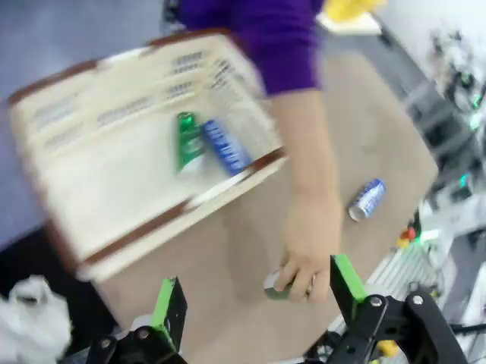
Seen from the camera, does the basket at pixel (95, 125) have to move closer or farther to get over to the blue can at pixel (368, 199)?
Farther.

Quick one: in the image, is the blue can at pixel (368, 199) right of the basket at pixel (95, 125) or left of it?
Right.

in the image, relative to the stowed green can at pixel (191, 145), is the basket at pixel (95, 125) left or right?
Left.

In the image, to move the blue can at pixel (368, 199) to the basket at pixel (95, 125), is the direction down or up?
Up.

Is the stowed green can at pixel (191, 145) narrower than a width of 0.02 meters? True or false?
False.

